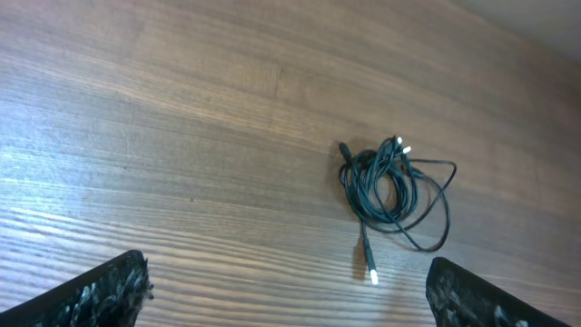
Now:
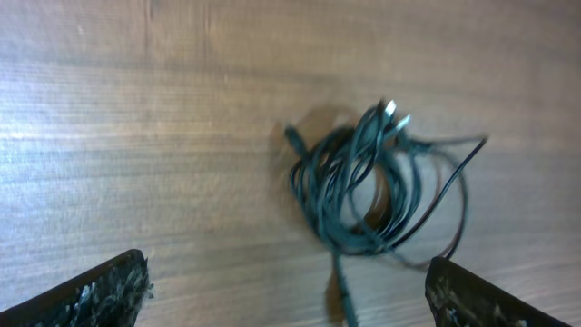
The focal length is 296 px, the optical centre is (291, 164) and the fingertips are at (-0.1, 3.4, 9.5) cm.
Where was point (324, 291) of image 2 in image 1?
[354, 246]
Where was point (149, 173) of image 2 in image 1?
[267, 149]
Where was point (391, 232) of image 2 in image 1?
[400, 217]
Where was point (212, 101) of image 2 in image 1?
[302, 122]
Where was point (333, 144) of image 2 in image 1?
[363, 158]
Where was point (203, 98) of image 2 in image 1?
[298, 120]
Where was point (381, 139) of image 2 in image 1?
[393, 156]
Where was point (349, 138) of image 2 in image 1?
[374, 154]
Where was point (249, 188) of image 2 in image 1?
[316, 171]
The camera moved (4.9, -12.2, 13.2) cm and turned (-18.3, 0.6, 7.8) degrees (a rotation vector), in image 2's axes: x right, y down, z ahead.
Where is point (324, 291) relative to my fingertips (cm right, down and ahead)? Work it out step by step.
In image 1: (354, 246)
Lens distortion: small
Corrected for the turn = (354, 246) rotated by (18.3, -0.6, -7.8) degrees = (353, 141)
Parallax in y = 141 - 291 = -150 px
Pixels from centre = 141 - 164 = -23 px
Depth = (focal length × move down - pixels from centre × move ahead) / parallax = (296 × (-12.2) - (-23) × 13.2) / (-150) = (-3611.2 - (-303.6)) / (-150) = -3307.6 / (-150) = 22.1 cm
Right of the camera = (x - centre x) × depth / focal length = (324 - 291) × 22.1 / 296 = 2.5 cm
Down from the camera = (y - centre y) × depth / focal length = (291 - 164) × 22.1 / 296 = 9.5 cm
From the fingertips = (right, down, depth) - fingertips = (2.5, 9.5, 22.1) - (-0.1, 3.4, 9.5) = (2.6, 6.1, 12.6) cm
Between the fingers? no
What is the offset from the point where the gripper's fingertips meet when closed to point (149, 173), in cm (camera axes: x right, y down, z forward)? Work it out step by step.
In image 1: (267, 149)
Lens distortion: small
Corrected for the turn = (267, 149) rotated by (18.3, -0.6, -7.8) degrees = (253, 53)
Parallax in y = 53 - 173 = -120 px
Pixels from centre = 53 - 164 = -111 px
Depth = (focal length × move down - pixels from centre × move ahead) / parallax = (296 × (-12.2) - (-111) × 13.2) / (-120) = (-3611.2 - (-1465.2)) / (-120) = -2146 / (-120) = 17.9 cm
Right of the camera = (x - centre x) × depth / focal length = (149 - 291) × 17.9 / 296 = -8.6 cm
Down from the camera = (y - centre y) × depth / focal length = (173 - 164) × 17.9 / 296 = 0.5 cm
From the fingertips = (right, down, depth) - fingertips = (-8.6, 0.5, 17.9) - (-0.1, 3.4, 9.5) = (-8.5, -2.9, 8.4) cm
Between the fingers? no
